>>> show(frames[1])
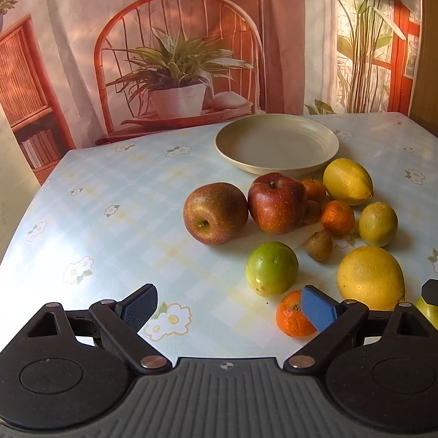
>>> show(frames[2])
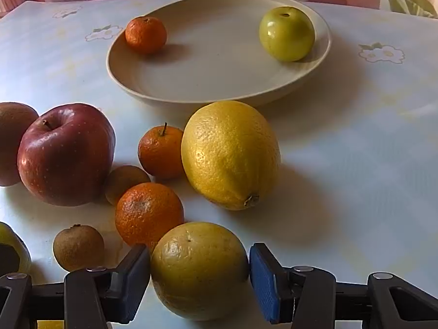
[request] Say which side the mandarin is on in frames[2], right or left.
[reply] left
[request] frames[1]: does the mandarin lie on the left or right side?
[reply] right
